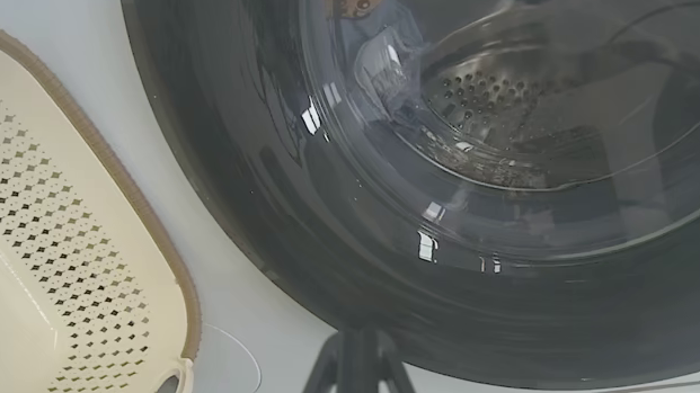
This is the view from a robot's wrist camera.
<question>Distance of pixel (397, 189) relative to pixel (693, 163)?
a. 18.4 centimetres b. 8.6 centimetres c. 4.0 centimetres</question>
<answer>a.</answer>
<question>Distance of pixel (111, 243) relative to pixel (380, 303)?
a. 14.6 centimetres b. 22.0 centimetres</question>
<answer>b.</answer>
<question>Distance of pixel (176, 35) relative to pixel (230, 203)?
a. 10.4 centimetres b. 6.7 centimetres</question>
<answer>a.</answer>
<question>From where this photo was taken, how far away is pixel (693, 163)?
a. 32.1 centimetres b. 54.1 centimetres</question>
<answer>a.</answer>
